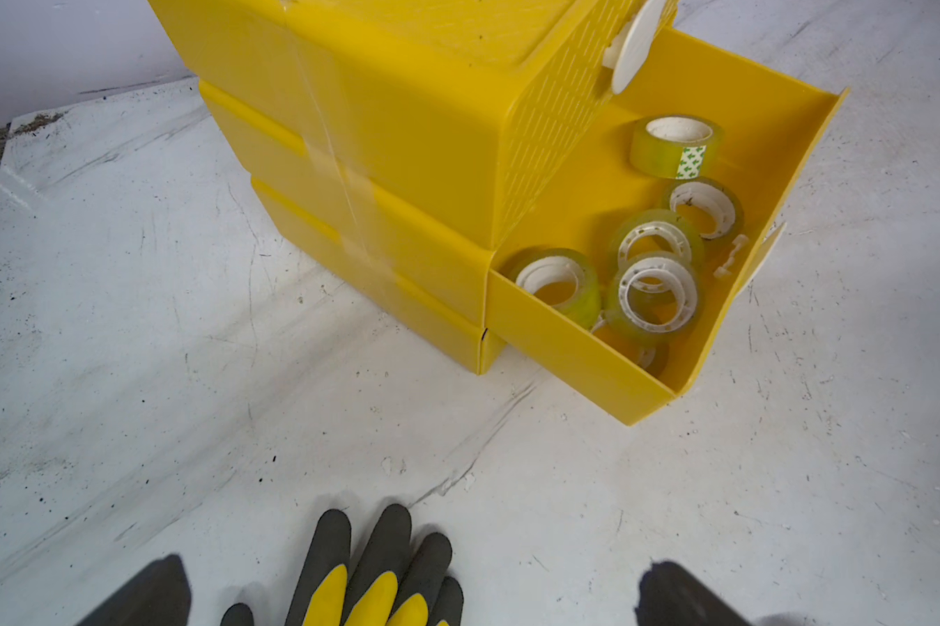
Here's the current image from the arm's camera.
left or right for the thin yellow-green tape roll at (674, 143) right
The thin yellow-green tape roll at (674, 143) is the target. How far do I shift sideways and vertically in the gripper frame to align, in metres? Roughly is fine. right by 0.15 metres, then up by 0.05 metres
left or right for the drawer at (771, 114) right
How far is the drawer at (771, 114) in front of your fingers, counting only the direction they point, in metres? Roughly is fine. 0.22 metres
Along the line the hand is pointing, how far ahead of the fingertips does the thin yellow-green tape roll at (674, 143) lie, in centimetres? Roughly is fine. 22 centimetres
